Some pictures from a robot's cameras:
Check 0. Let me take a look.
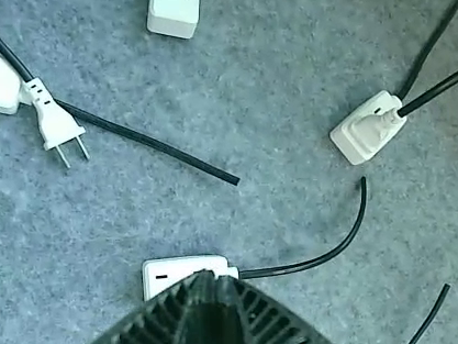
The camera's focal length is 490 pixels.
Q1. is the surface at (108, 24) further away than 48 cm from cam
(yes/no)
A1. No.

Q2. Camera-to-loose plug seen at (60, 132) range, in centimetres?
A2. Around 30.6 cm.

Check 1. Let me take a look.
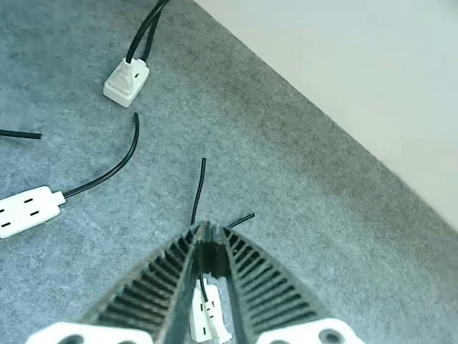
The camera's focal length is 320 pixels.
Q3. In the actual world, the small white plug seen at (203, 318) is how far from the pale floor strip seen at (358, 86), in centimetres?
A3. Approximately 31.0 cm.

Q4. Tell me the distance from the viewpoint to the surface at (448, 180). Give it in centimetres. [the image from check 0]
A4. It's 39.9 cm away.

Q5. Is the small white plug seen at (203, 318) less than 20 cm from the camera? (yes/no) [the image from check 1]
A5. No.

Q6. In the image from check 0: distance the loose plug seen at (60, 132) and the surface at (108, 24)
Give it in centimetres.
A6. ~8.7 cm

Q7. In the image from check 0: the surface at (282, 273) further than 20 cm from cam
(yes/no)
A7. Yes.

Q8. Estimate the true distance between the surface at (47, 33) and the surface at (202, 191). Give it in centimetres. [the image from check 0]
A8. approx 14.2 cm

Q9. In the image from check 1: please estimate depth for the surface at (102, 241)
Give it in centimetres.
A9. The surface at (102, 241) sits about 31.0 cm away.

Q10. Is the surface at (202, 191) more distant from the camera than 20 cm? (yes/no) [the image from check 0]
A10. Yes.

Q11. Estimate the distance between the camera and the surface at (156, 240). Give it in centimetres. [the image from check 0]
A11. It's about 32.1 cm away.

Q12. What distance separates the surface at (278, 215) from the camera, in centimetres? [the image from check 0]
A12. Approximately 34.9 cm.

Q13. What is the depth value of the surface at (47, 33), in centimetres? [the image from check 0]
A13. 33.3 cm, roughly.

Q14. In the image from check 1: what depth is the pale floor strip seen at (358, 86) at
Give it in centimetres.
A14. About 38.8 cm from the camera.

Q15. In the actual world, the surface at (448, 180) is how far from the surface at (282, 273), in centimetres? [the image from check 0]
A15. Close to 17.0 cm.

